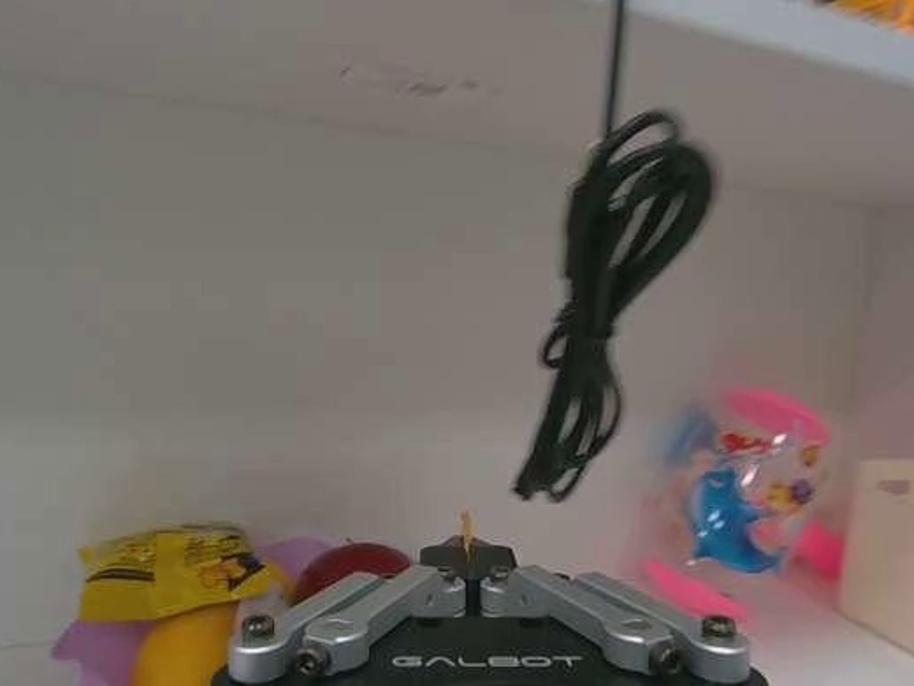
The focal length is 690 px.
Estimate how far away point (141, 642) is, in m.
0.35
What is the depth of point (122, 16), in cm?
26.0
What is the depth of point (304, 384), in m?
0.45
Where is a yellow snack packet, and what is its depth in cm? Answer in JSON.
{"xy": [169, 570], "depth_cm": 35.2}
